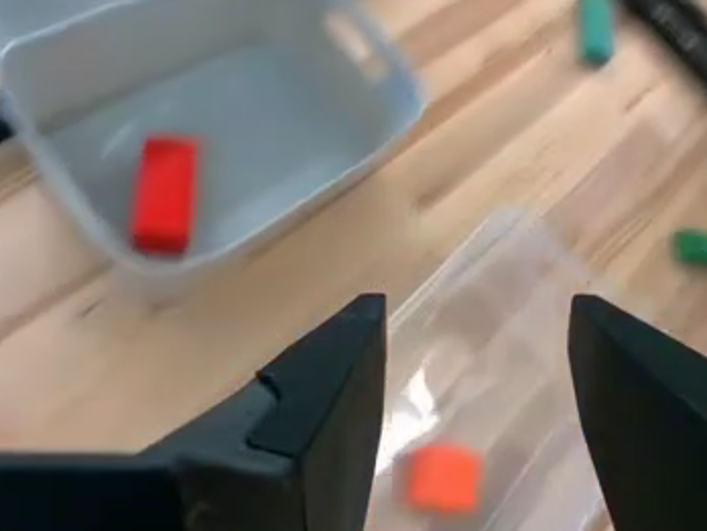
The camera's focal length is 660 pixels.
Operator: Find the true width of the orange block at (x=445, y=473). Reply in plain English.
Robot: To fit around the orange block at (x=445, y=473), the fingers should spread 38mm.
Operator: Can you measure the green block at (x=701, y=249) to the orange block at (x=445, y=473)? Reply in plain English.
Robot: The direct distance between the green block at (x=701, y=249) and the orange block at (x=445, y=473) works out to 290mm.
